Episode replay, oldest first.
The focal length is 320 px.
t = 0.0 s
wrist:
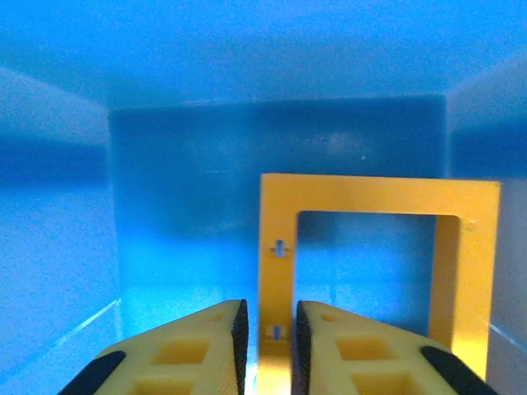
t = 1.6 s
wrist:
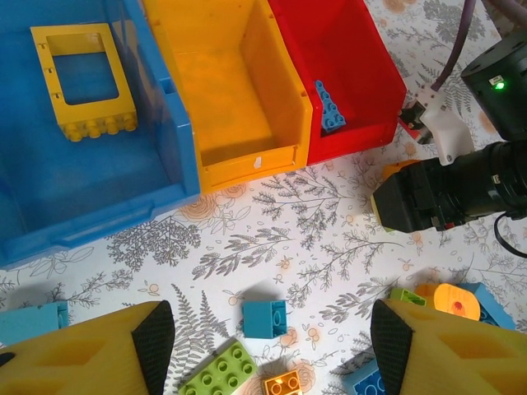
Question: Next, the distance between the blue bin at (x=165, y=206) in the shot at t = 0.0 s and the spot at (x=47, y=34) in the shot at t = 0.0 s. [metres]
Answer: 0.067 m.

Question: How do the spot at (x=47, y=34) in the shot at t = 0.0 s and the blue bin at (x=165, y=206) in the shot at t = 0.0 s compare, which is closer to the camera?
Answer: The spot at (x=47, y=34) in the shot at t = 0.0 s.

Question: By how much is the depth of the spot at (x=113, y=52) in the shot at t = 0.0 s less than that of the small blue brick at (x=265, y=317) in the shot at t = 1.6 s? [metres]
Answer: 0.207 m.

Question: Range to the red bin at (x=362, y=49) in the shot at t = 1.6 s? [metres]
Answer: 0.370 m.

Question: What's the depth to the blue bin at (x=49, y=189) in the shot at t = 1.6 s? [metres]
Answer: 0.279 m.

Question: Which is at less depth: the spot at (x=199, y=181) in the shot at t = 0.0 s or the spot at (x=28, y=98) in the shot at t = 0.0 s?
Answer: The spot at (x=28, y=98) in the shot at t = 0.0 s.

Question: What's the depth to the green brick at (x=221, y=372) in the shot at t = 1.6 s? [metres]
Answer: 0.273 m.

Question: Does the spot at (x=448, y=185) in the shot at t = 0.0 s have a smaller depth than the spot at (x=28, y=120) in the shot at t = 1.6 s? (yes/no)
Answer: Yes.

